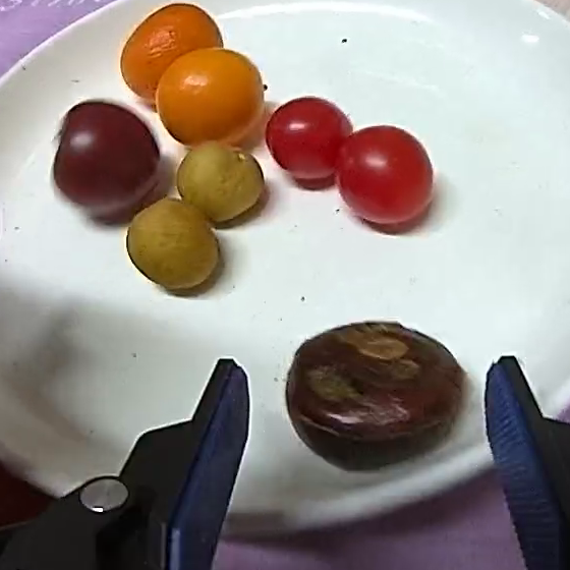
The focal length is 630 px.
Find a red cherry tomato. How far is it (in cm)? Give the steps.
Location: (382, 173)
Edges: (385, 126), (385, 225)
Span in pixels = 225 - 126 = 99 px
Real span ≈ 3.0 cm
Distance from the camera = focal length · real span / span in pixels = 630 · 3.0 / 99 = 19.1 cm
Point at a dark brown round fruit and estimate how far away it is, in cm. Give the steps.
Location: (377, 394)
Edges: (286, 395), (462, 395)
Span in pixels = 462 - 286 = 176 px
Real span ≈ 3.9 cm
Distance from the camera = focal length · real span / span in pixels = 630 · 3.9 / 176 = 14.0 cm
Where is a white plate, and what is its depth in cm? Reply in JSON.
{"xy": [60, 352], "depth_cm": 17.2}
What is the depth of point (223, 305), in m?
0.183
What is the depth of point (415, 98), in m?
0.245
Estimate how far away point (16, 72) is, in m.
0.231
